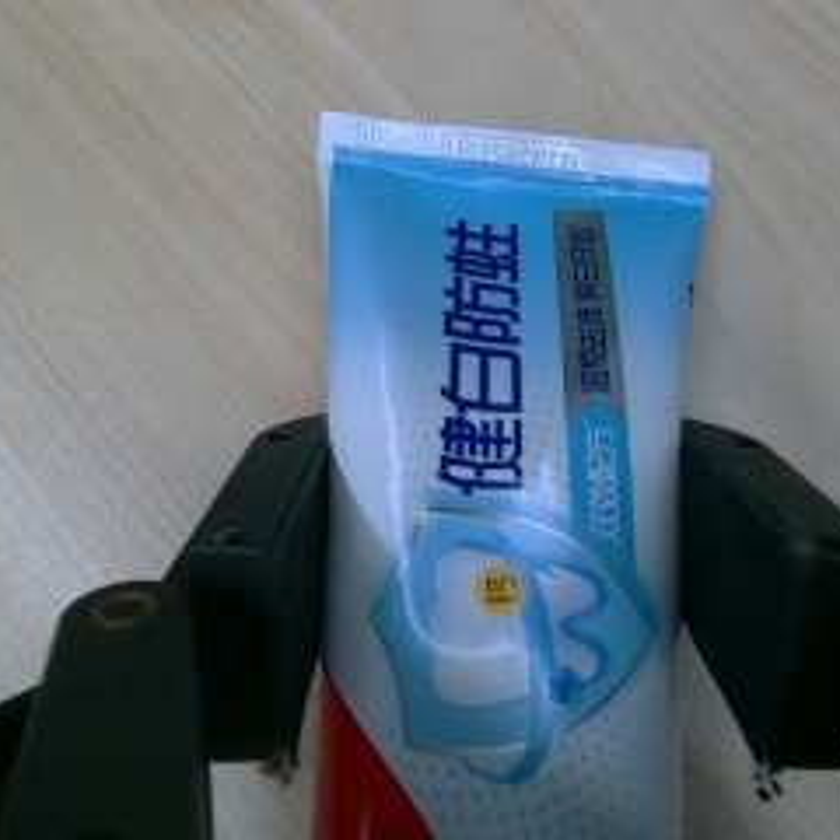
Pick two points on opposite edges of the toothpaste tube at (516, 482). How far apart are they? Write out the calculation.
Real size ≈ 3.8 cm
Endpoints: (333, 474), (672, 489)
Size in the image = √((672 - 333)² + (489 - 474)²) = 339 px
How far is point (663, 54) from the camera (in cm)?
12.9
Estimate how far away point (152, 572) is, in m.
0.109
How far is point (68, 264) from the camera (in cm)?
12.0
